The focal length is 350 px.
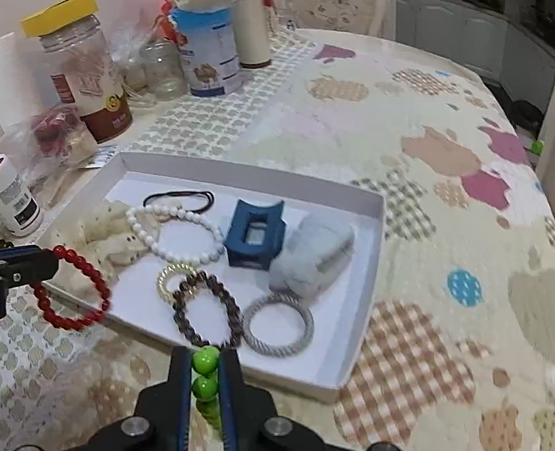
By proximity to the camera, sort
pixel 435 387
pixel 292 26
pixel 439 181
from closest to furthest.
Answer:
pixel 435 387 → pixel 439 181 → pixel 292 26

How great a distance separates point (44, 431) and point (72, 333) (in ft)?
0.328

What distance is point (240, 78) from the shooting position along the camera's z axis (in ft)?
2.010

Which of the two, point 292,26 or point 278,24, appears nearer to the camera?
point 278,24

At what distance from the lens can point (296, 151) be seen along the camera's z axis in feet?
1.495

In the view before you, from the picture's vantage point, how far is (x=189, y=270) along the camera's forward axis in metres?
0.312

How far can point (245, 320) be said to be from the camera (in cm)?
27.8

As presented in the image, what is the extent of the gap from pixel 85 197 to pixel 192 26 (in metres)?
0.334

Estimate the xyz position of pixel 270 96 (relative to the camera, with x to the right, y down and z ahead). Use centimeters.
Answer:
(-0.4, -22.2, 57.6)

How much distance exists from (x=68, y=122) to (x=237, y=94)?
29.4 centimetres

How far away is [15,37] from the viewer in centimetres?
35.8

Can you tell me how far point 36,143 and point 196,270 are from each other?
33.8cm

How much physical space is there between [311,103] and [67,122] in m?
0.381

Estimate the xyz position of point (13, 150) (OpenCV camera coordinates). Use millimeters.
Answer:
(-365, -123, 384)

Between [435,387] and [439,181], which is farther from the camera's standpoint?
[439,181]

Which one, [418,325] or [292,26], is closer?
[418,325]

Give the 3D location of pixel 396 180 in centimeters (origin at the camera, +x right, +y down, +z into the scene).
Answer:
(14.9, -5.8, 41.3)

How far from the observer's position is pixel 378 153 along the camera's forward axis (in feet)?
1.489

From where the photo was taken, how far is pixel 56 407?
0.220 m

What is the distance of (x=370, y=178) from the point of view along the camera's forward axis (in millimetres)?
416

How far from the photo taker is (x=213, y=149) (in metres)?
0.469

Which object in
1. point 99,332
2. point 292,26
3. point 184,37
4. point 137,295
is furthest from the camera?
point 292,26

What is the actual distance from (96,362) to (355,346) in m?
0.217
